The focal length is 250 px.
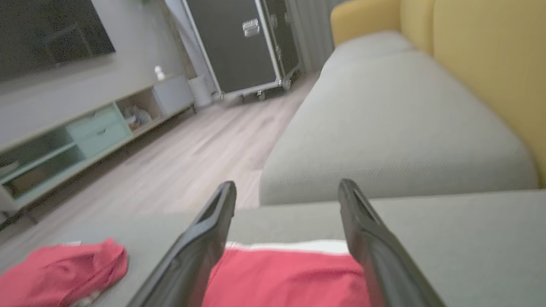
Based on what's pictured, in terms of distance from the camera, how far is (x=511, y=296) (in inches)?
7.63

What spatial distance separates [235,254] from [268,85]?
247.7 centimetres

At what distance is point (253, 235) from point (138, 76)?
118.60 inches

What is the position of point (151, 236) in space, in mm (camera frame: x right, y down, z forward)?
(-212, 145, 444)

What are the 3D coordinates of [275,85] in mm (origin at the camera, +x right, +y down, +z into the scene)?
(28, -679, 2594)

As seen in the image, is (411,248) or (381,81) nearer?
(411,248)

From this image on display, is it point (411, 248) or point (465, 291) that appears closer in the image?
point (465, 291)

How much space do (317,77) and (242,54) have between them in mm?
935

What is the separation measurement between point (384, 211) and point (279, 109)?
78.85 inches

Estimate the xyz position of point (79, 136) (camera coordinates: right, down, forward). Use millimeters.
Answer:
(-1424, -125, 1913)

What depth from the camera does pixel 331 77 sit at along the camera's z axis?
1.182 m

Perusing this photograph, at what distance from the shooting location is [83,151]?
6.335ft

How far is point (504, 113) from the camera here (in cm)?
55.8

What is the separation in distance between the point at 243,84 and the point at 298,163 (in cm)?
225.7

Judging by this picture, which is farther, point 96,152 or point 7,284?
point 96,152

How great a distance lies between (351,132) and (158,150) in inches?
79.88

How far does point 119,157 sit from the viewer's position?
7.955ft

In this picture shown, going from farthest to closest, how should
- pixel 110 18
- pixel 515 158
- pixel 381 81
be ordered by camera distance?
pixel 110 18 > pixel 381 81 > pixel 515 158

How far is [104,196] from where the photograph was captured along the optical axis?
5.595 feet

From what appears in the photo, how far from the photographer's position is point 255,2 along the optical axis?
90.13 inches

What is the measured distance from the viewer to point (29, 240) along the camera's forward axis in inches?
57.45

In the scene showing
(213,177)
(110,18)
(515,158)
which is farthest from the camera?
(110,18)

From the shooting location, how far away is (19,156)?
5.851 ft
